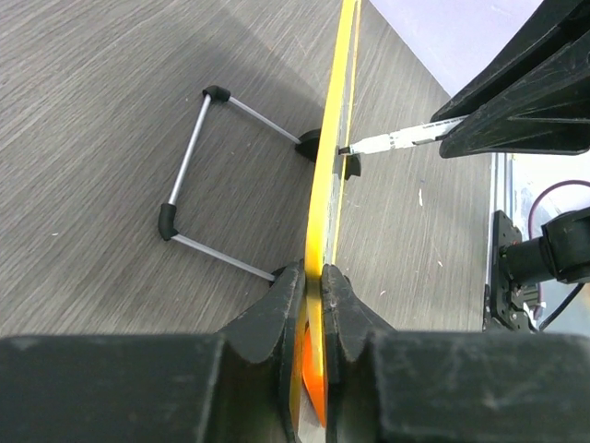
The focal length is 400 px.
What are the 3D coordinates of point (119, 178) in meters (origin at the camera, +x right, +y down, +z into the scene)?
(-0.121, -0.030, 0.283)

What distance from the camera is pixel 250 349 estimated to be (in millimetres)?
70

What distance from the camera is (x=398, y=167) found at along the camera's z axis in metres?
0.51

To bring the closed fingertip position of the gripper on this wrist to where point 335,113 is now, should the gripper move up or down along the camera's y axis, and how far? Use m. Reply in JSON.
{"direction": "up", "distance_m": 0.059}

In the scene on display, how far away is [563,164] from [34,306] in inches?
34.95

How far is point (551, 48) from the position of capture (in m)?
0.18

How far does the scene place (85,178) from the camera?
269 millimetres

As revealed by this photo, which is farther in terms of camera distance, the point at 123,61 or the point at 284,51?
the point at 284,51

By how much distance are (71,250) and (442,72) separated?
0.65 metres

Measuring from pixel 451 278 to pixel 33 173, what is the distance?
441mm

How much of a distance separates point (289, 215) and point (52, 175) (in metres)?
0.18

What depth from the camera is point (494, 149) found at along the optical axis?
0.21m

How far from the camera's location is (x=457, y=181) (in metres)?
0.60

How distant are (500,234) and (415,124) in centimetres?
21.7

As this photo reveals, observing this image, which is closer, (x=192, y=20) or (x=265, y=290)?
(x=265, y=290)

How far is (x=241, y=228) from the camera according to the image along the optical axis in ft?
1.08

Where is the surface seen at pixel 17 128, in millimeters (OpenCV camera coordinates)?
(-172, -58, 256)

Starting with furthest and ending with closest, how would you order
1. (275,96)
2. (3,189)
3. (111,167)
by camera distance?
(275,96) → (111,167) → (3,189)

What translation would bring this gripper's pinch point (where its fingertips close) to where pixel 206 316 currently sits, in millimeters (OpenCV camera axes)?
(-68, 48, 135)

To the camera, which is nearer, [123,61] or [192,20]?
[123,61]

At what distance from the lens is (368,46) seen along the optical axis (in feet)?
1.88

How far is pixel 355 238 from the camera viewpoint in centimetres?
40.7

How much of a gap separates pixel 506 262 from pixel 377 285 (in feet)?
0.92

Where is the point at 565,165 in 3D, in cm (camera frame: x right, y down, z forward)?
(54.6, -11.3, 76.7)

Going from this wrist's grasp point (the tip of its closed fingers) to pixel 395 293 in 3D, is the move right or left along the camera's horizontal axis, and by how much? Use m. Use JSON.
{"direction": "right", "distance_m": 0.101}

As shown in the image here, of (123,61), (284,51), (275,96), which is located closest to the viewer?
(123,61)

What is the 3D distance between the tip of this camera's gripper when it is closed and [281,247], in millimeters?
198
